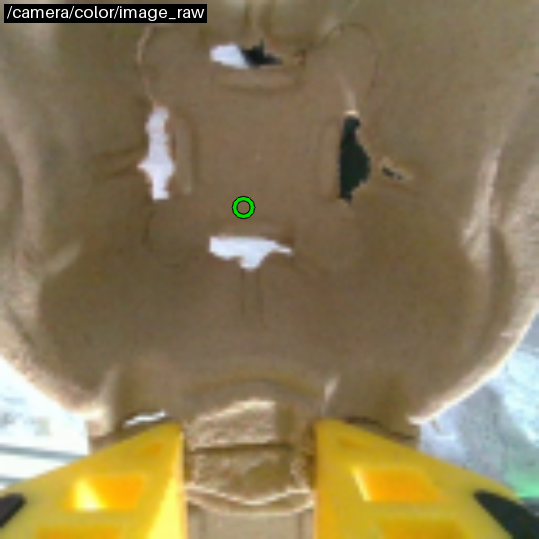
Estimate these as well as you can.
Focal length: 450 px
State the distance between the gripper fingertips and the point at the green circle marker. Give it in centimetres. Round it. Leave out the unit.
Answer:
5
